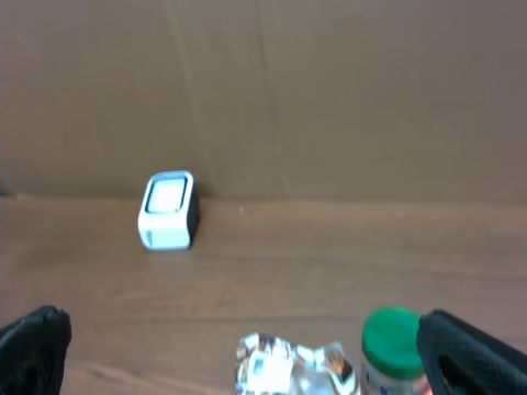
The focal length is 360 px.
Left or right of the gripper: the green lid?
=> Should be right.
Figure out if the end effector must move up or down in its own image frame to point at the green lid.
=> Camera frame says down.
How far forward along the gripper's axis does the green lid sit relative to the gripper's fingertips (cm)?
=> Something like 16.7 centimeters.
